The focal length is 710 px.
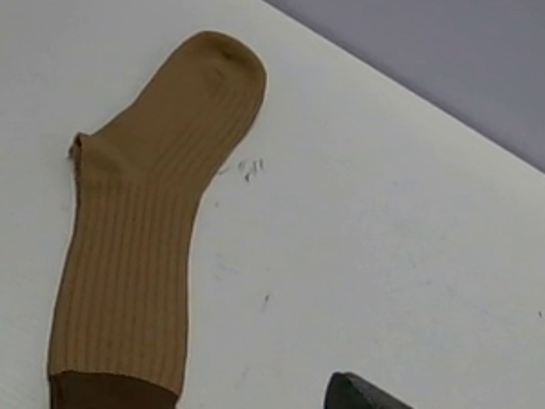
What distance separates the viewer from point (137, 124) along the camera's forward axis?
480 millimetres

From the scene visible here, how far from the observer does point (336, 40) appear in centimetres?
63.3

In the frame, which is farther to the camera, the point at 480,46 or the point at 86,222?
the point at 480,46

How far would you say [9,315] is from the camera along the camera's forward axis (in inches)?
15.15

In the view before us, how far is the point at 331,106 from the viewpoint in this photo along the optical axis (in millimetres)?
587

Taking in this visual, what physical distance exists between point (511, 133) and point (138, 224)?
346 mm

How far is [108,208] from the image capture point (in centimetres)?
43.9

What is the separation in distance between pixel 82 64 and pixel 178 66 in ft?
0.226

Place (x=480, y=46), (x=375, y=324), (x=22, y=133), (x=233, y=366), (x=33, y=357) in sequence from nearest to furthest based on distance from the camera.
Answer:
(x=33, y=357), (x=233, y=366), (x=22, y=133), (x=375, y=324), (x=480, y=46)

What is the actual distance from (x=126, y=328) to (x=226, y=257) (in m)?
0.094

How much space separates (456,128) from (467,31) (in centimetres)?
8.1

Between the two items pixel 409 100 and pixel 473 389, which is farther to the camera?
pixel 409 100

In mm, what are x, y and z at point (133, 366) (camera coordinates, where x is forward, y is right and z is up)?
(387, -78, -90)

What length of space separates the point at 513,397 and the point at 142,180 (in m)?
0.293

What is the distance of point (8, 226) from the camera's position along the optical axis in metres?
0.414

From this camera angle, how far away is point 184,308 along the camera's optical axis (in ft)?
1.402

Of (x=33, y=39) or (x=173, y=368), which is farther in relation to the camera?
(x=33, y=39)

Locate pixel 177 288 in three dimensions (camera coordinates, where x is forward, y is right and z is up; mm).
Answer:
(431, -59, -51)

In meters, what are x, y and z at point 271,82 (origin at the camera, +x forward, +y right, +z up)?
(0.573, -0.003, 0.092)

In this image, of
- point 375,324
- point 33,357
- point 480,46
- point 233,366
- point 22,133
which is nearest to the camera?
point 33,357

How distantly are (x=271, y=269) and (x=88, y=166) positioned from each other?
0.138 m

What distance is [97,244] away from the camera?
423mm

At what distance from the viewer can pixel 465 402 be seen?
487 mm
